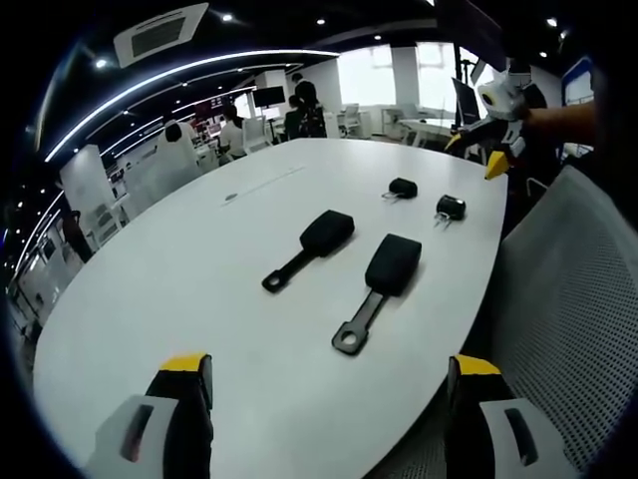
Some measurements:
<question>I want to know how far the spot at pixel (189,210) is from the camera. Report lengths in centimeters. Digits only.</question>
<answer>49.8</answer>
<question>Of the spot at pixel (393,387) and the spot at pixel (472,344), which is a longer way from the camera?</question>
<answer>spot at pixel (472,344)</answer>
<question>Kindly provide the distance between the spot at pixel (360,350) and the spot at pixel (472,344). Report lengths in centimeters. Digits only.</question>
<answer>12.4</answer>
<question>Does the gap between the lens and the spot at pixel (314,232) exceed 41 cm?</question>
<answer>no</answer>
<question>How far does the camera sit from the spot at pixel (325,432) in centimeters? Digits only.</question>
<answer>12.6</answer>
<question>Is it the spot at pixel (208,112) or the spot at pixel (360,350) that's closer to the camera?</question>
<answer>spot at pixel (360,350)</answer>
